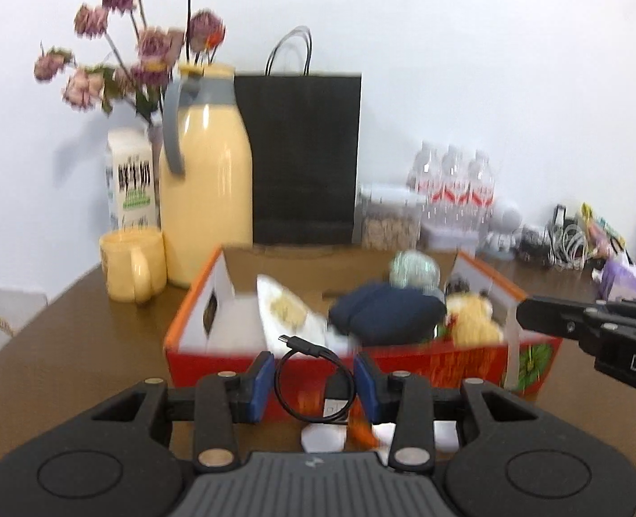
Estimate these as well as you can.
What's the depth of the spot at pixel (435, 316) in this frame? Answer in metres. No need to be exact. 0.25
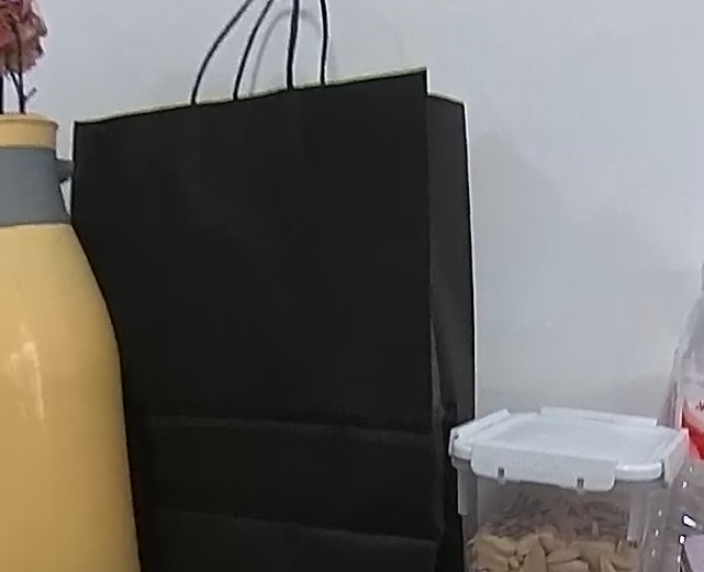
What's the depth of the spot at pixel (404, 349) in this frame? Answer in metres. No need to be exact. 0.44
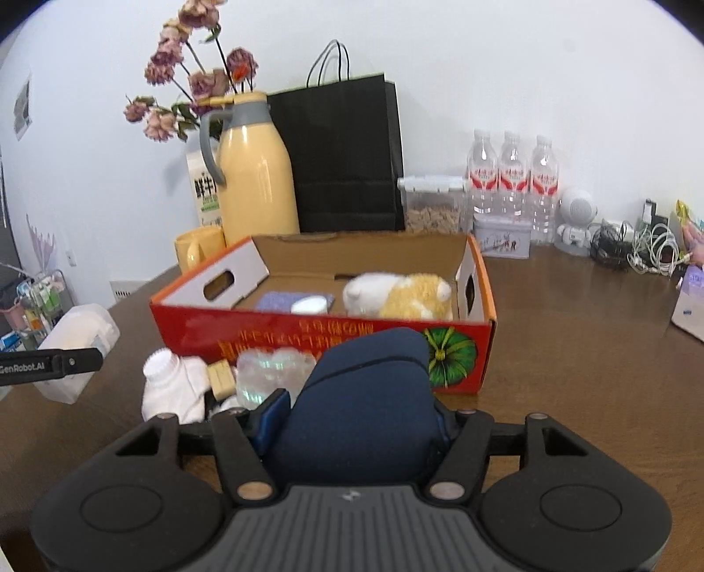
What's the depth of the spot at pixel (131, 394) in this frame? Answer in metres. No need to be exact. 0.28
